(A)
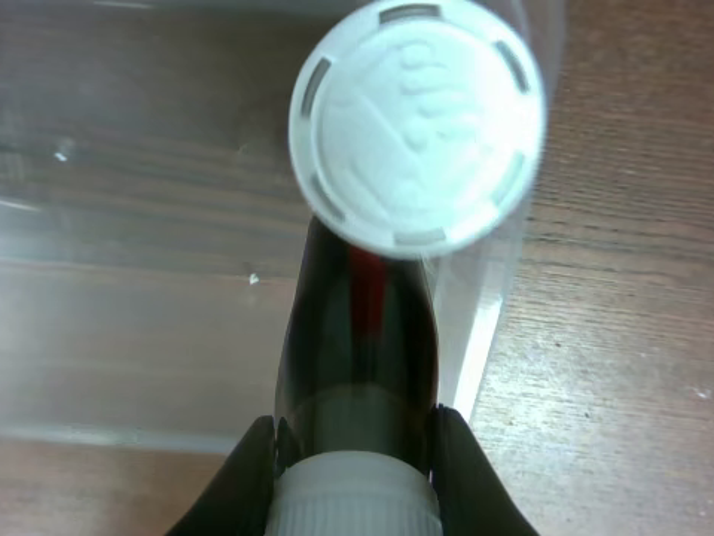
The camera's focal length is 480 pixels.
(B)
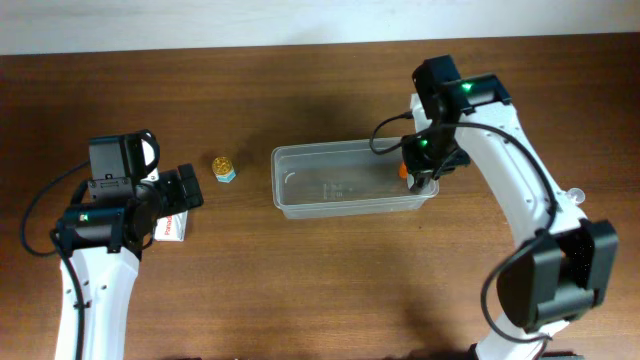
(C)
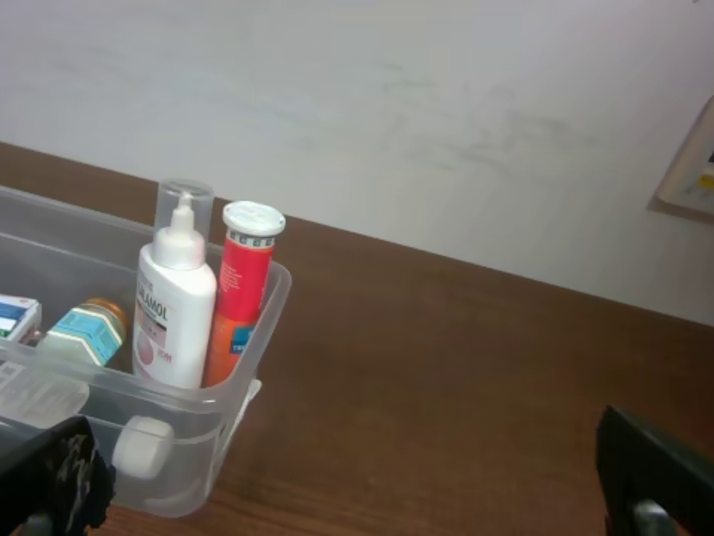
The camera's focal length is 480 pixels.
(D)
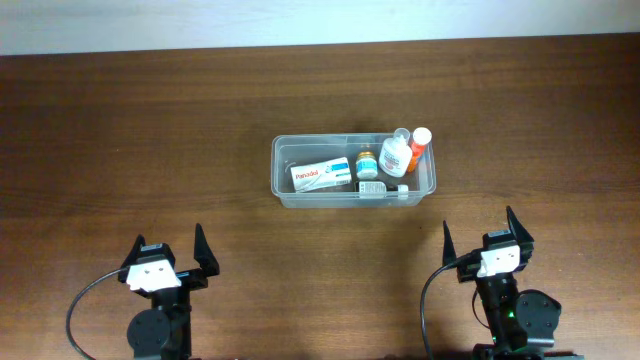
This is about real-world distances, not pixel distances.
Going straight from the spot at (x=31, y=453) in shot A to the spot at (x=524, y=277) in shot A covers 11 inches.
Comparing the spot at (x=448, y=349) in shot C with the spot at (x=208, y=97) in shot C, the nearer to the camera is the spot at (x=448, y=349) in shot C.
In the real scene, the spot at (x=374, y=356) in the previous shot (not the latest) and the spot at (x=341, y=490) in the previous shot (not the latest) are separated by 5 inches, point to point.
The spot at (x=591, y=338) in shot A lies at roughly 10 inches from the camera.
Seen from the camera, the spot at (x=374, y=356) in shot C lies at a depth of 16 inches.
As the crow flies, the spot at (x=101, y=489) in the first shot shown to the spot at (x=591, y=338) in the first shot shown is 11 inches.
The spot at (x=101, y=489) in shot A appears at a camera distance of 11 inches.
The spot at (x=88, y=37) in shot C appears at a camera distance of 22 inches.
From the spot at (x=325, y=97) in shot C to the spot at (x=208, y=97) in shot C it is 6 inches.
